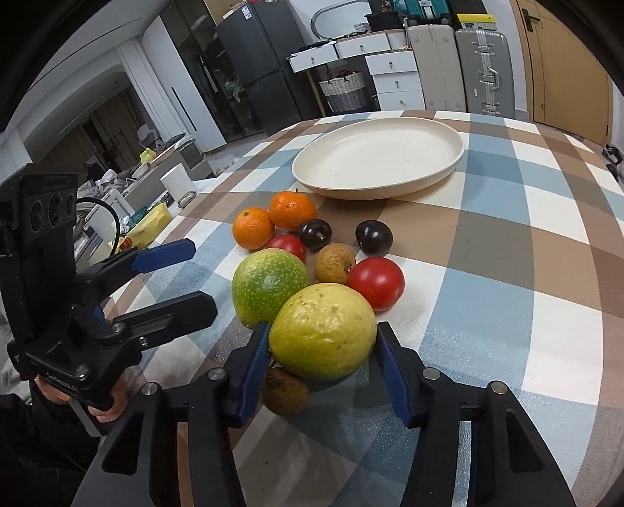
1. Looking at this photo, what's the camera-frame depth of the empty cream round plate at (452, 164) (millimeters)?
187 millimeters.
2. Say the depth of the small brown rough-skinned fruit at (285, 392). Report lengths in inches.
4.4 inches.
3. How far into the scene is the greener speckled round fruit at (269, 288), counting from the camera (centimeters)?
13.2 centimeters.
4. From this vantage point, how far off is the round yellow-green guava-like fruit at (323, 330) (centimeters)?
10.1 centimeters.
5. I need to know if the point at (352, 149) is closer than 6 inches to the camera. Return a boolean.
False
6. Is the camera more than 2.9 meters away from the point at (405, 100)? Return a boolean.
False
